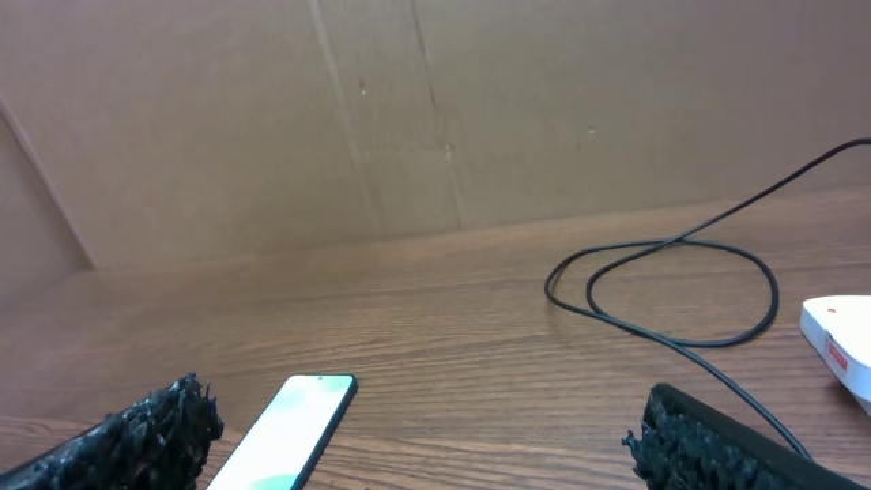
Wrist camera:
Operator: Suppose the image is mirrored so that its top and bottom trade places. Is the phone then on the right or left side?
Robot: left
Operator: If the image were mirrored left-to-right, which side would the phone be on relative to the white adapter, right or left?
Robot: right
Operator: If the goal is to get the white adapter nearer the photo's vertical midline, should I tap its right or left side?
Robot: right
